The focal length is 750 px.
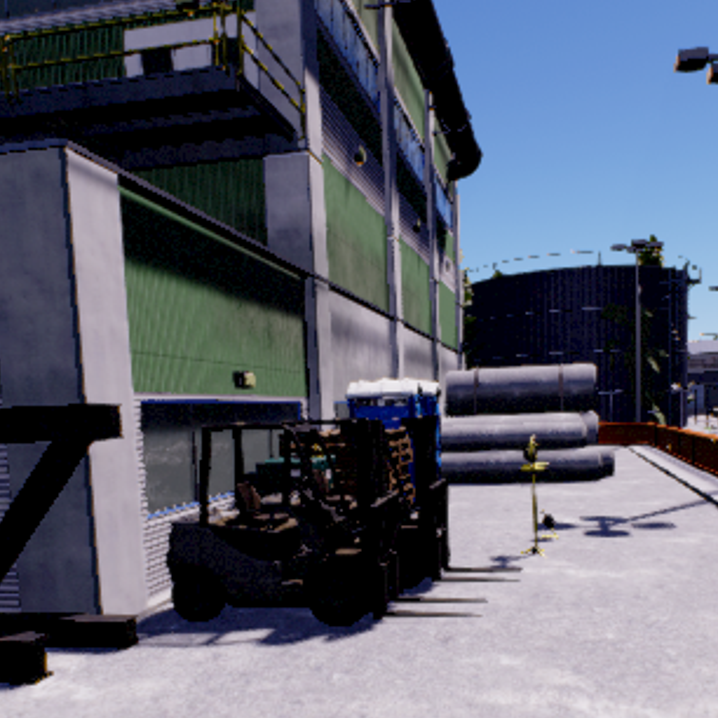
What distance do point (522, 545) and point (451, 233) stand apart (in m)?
28.5

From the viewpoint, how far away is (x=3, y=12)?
18502mm

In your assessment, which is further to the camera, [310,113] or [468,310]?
[468,310]

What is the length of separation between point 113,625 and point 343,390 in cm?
1115

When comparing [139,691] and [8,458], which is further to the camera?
[8,458]

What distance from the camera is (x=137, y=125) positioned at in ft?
50.6

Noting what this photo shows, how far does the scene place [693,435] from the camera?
2283cm

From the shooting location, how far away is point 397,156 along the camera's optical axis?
1034 inches

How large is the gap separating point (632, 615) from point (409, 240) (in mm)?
21139

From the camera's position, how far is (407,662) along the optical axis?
6.49 metres

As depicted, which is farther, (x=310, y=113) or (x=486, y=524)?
(x=310, y=113)

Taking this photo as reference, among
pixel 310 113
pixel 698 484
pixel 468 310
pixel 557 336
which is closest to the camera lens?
pixel 310 113

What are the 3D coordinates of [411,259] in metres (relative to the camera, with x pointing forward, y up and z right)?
(27.85, 3.37, 2.00)

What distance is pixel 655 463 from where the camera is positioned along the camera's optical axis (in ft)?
81.8

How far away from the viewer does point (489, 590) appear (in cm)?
904

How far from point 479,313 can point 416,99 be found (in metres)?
32.2

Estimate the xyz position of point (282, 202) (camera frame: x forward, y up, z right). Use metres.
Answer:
(16.21, 3.04, -1.48)

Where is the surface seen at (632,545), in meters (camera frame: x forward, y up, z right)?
(11.45, -3.01, 4.41)

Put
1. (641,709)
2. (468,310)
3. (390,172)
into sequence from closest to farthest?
(641,709) < (390,172) < (468,310)

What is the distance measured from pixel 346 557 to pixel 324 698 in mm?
2258

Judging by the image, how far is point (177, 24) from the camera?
1718 centimetres

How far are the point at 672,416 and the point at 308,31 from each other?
48.7 metres

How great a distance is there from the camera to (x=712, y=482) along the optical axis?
1854 centimetres
